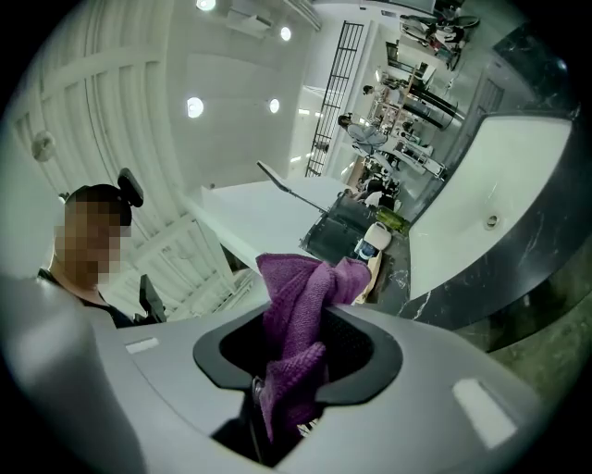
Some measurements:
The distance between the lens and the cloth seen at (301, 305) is 87 millimetres.
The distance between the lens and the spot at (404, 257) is 353 millimetres.
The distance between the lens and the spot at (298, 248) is 1104 millimetres.
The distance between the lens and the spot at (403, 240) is 421 millimetres.
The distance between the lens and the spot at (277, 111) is 4321 millimetres.
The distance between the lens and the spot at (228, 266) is 2780 millimetres.
